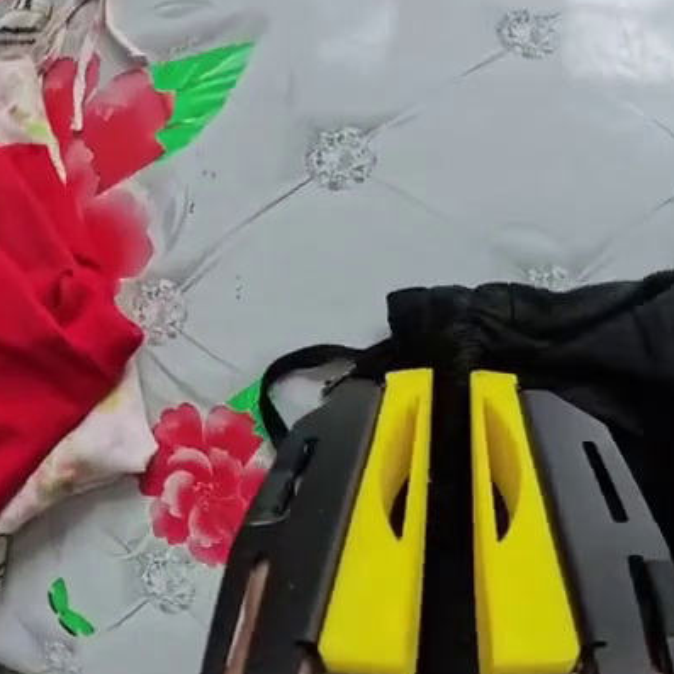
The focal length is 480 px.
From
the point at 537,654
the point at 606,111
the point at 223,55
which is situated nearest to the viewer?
the point at 537,654

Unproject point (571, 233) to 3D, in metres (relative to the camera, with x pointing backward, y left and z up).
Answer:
(-0.158, -0.084, 0.040)

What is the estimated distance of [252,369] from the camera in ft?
0.60

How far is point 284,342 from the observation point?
0.18 metres

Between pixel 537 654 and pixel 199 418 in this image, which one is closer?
pixel 537 654

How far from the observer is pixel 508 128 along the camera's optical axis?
0.17 metres

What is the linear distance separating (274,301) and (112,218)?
0.287 feet

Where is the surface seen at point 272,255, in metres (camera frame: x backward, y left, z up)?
(-0.183, 0.025, 0.031)

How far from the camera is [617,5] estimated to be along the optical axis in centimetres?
15.9

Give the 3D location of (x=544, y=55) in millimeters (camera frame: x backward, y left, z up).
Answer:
(-165, -78, 119)

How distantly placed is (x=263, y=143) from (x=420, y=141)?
2.46 inches

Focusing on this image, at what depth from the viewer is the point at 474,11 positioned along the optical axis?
173 mm

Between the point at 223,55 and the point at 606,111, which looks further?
the point at 223,55

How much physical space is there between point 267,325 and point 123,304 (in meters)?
0.07

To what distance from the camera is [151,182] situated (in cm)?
19.8

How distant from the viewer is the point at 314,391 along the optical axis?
17.6cm

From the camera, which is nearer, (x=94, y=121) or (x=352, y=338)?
(x=352, y=338)

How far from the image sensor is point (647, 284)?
146mm

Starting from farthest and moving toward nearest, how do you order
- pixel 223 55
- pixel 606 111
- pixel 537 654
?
pixel 223 55, pixel 606 111, pixel 537 654

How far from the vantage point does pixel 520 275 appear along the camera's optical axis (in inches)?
6.37

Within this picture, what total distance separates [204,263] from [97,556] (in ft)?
0.44

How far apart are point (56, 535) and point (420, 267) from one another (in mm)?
202

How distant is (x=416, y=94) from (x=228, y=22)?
0.328ft
